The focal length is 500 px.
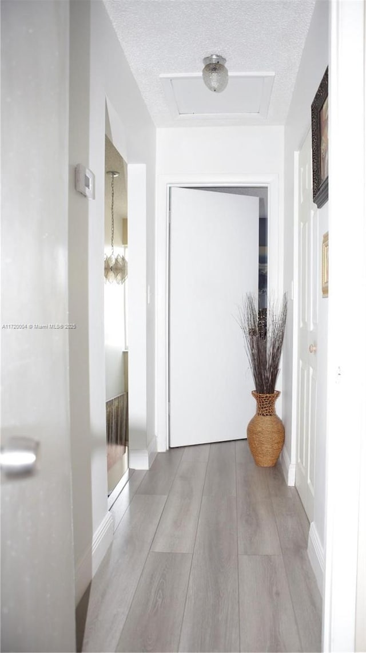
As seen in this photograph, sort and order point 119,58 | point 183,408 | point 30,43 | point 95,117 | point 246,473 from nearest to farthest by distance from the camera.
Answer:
point 30,43, point 95,117, point 119,58, point 246,473, point 183,408

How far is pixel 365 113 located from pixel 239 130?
8.60 feet

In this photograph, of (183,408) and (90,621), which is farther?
(183,408)

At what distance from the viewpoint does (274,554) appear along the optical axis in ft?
7.10

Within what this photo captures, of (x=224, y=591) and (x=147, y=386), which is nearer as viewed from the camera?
(x=224, y=591)

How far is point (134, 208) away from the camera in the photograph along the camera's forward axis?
3.43 metres

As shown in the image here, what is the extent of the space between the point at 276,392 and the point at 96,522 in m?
1.80

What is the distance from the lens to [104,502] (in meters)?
2.23

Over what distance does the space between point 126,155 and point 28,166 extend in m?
2.18

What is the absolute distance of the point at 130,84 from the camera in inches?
114

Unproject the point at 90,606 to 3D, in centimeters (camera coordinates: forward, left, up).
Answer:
(178, 33, -100)

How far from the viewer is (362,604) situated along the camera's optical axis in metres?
1.38

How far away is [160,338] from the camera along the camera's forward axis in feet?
12.9

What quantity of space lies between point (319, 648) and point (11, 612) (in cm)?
100

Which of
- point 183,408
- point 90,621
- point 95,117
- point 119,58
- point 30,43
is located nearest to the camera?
point 30,43

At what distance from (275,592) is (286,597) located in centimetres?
5

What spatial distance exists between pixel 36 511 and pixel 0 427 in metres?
0.25

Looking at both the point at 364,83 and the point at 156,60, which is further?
the point at 156,60

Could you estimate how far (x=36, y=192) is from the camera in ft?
4.03

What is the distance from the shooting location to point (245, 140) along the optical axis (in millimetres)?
3842

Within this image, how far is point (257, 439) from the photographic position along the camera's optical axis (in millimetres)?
3430

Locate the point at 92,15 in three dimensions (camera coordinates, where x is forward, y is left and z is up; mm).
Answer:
(2117, 385, 1329)

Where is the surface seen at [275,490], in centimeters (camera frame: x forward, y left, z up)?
(297, -55, -98)
